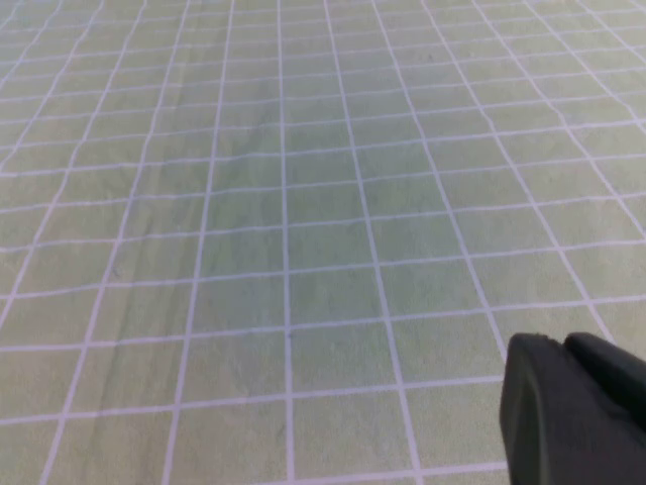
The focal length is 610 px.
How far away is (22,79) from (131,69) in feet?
0.336

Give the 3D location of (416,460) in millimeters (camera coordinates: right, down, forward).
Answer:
(39, 85, 249)

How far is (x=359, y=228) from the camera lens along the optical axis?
0.369 m

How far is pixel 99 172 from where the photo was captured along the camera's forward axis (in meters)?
0.442

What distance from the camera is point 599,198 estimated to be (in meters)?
0.370

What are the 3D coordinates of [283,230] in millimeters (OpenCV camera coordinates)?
(-22, -12, 374)

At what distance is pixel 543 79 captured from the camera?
0.499 meters

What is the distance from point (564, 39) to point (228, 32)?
1.075 feet

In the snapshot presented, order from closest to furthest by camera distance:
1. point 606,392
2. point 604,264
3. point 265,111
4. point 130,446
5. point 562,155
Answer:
1. point 606,392
2. point 130,446
3. point 604,264
4. point 562,155
5. point 265,111

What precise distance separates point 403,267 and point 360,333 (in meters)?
0.055

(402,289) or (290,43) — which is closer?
(402,289)

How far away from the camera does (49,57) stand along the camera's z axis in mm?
617

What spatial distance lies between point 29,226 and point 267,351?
0.652 feet

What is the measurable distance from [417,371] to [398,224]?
0.373ft

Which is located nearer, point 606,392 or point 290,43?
point 606,392

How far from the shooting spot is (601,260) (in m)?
0.326

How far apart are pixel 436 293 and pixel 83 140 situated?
31.3cm

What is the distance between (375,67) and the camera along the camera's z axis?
545 mm

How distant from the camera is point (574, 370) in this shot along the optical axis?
0.313ft

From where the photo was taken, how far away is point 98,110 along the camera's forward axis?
20.41 inches

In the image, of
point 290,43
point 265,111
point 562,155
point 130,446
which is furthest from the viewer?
point 290,43

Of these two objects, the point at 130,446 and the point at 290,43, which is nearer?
the point at 130,446

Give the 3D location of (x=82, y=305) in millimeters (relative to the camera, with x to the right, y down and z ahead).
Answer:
(-130, 30, 335)
